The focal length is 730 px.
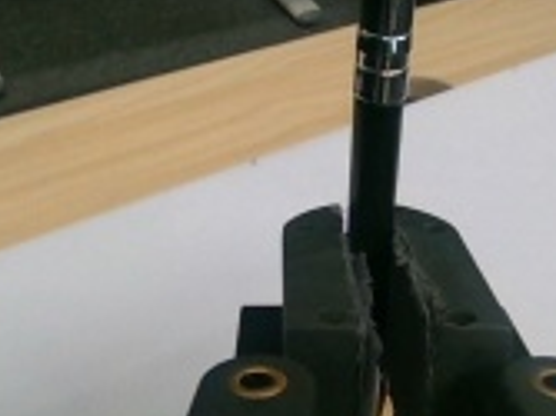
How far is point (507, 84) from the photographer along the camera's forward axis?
1.453 ft

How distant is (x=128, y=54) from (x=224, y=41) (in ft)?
0.72

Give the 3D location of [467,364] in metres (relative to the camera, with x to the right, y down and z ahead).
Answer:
(0.021, 0.017, 0.078)

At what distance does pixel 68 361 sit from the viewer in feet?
0.89

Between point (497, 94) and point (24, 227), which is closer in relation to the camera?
point (24, 227)

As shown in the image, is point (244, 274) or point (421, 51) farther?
point (421, 51)

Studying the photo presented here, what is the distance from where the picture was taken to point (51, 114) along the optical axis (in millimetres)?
388

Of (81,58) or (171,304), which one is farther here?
(81,58)

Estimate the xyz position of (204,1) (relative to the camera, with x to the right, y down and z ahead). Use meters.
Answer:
(-0.170, -0.482, 1.706)

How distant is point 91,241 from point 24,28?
1.36 meters

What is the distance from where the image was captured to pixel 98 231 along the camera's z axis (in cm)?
31.3

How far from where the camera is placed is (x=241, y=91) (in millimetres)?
429

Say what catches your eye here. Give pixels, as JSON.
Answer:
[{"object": "pen", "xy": [384, 74]}]

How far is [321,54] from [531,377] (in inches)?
16.29

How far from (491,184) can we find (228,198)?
0.464 ft

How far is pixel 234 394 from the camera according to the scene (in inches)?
2.78

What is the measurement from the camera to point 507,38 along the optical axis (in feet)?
1.72

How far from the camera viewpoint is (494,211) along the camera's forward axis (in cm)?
36.5
